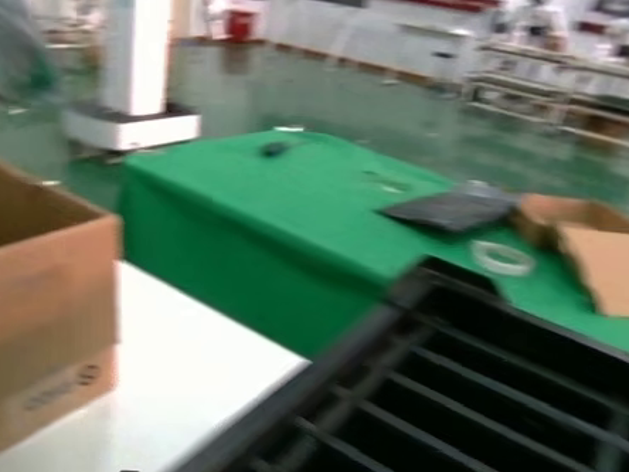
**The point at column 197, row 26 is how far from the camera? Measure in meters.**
6.2 m

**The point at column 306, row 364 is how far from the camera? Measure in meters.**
0.3 m

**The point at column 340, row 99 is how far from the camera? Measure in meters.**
5.7 m

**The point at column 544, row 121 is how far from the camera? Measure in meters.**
6.1 m

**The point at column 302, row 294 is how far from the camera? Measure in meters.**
0.9 m

